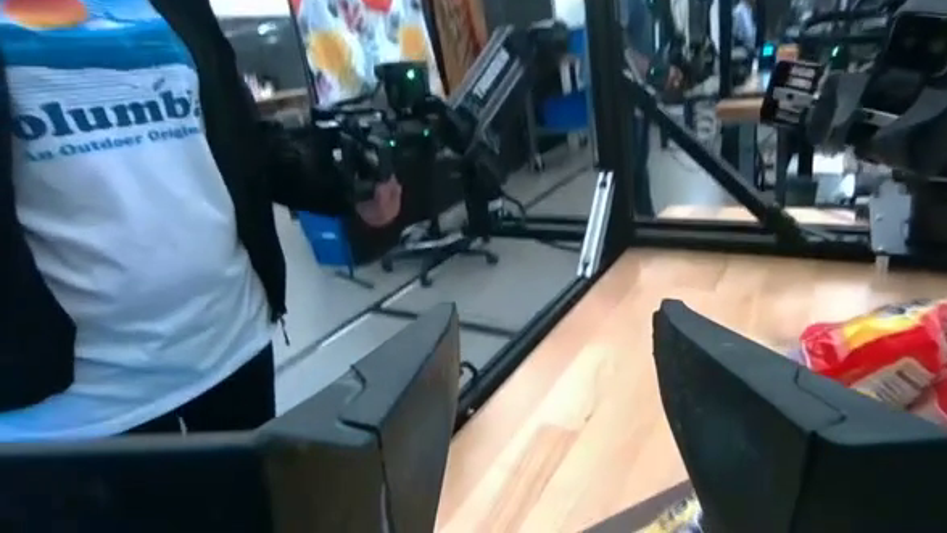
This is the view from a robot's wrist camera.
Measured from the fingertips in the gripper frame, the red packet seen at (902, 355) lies seventeen centimetres right, eight centimetres down and eleven centimetres forward.
